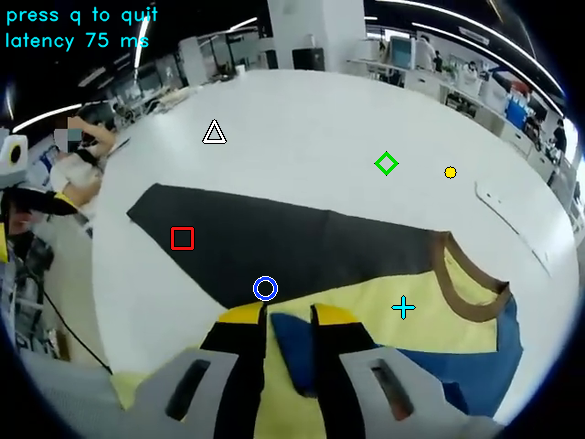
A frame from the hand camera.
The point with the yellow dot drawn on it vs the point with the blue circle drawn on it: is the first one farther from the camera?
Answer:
Yes
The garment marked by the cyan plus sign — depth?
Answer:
0.137 m
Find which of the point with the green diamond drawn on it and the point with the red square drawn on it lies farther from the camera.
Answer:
The point with the green diamond drawn on it
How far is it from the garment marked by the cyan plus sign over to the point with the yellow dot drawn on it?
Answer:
0.259 m
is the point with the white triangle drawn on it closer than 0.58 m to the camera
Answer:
Yes
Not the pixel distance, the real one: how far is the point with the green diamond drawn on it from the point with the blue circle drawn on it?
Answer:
0.249 m
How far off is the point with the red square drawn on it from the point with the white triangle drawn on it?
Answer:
0.314 m
